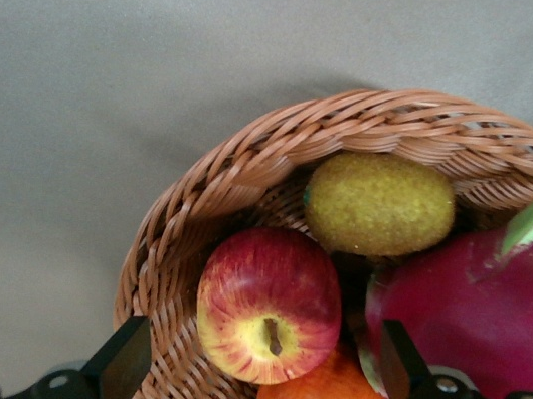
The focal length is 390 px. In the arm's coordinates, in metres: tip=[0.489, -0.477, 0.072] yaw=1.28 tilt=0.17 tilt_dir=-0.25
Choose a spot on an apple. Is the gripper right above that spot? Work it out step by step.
Apple: at (269, 306)
Spot straight below the gripper: (267, 333)
Gap right in the picture ≈ 0.001 m
Gap up in the picture ≈ 0.016 m
Picture right, in the arm's axes = (cos(yaw), sin(yaw)) = (cos(1.28), sin(1.28)) = (0.287, 0.958)
Picture up, in the arm's axes = (-sin(yaw), cos(yaw)) = (-0.958, 0.287)
Move = gap right × picture right + gap up × picture up = 0.001 × (0.287, 0.958) + 0.016 × (-0.958, 0.287) = (-0.015, 0.006) m
Goal = tip + move = (0.489, -0.477) + (-0.015, 0.006) = (0.474, -0.471) m
Length of the move = √((-0.015)² + 0.006²) = 0.016 m
Lined up (within 0.02 m)? 0.016 < 0.02, so yes
